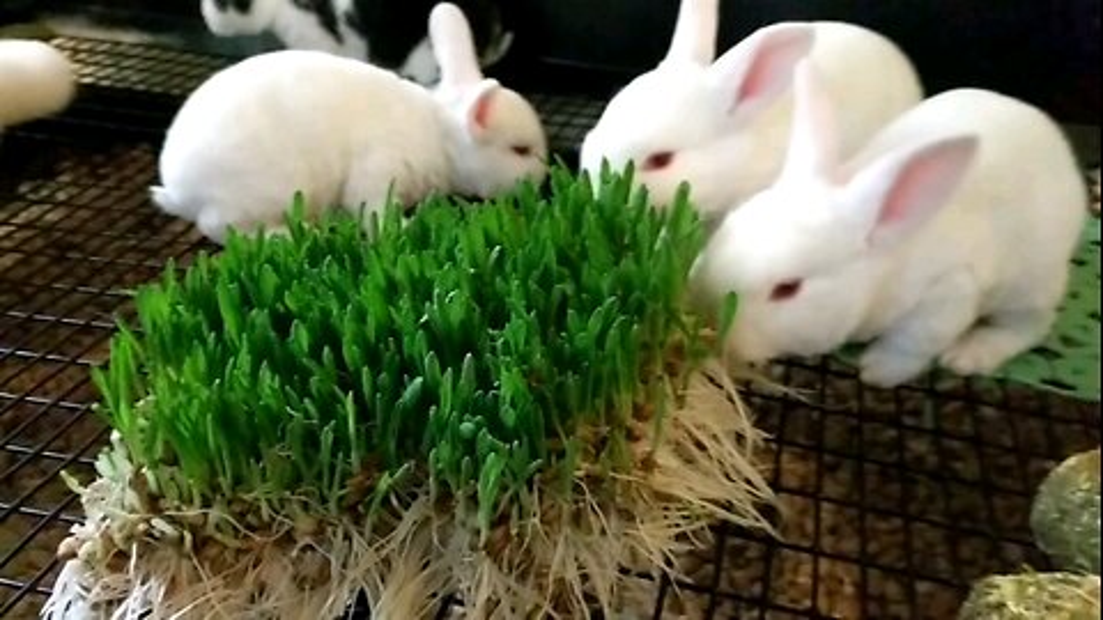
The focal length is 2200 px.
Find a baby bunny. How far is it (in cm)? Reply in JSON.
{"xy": [904, 239], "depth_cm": 91.5}
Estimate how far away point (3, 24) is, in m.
1.28
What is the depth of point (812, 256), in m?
0.90
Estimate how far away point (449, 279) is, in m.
0.84
